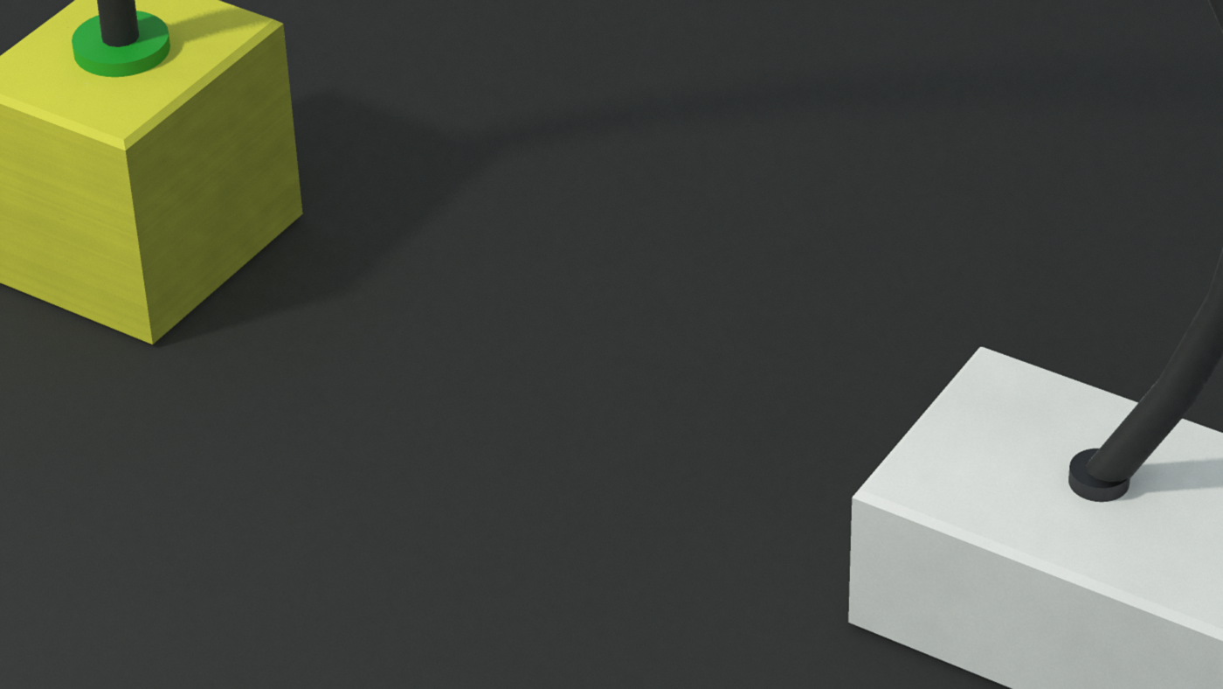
the point at (348,103) depth (from camera) (m) = 1.149
dist the point at (1051,166) to the point at (279,8) (m) = 0.285
deeper object, the point at (110,267) vs the point at (279,8) = point at (279,8)
